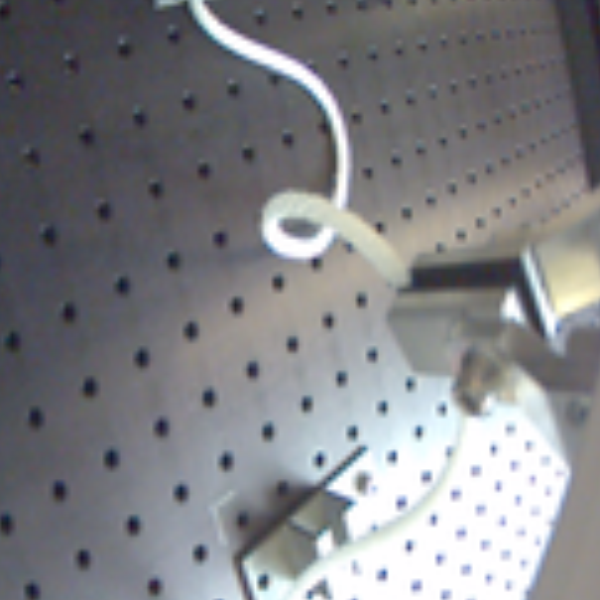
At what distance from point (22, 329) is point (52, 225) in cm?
3.3

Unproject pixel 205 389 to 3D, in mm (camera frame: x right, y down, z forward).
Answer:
(-43, 30, 232)

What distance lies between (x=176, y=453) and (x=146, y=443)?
15 mm

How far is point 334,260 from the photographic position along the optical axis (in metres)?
0.275

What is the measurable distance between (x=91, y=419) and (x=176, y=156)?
0.303 feet

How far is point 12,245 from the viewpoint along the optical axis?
7.16 inches

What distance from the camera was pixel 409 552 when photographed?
311 mm

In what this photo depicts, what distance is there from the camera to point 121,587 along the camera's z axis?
20.6cm

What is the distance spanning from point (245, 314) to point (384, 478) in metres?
0.118

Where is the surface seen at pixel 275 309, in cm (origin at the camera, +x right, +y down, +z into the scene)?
(-1.2, 0.4, 25.4)

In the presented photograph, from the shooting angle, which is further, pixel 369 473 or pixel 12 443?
pixel 369 473

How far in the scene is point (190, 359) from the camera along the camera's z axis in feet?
0.746

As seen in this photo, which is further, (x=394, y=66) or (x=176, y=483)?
(x=394, y=66)

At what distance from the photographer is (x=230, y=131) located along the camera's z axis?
0.239 meters

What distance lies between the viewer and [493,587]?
14.58 inches

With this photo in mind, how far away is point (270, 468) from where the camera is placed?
0.251m

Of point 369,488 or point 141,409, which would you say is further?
point 369,488

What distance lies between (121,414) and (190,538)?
0.055m

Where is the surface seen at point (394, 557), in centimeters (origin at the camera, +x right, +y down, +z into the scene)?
(5.8, 11.9, 30.3)

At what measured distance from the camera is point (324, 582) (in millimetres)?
237

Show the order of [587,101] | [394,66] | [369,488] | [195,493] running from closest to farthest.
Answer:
[195,493]
[369,488]
[394,66]
[587,101]

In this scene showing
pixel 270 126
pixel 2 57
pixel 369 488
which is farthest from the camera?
pixel 369 488
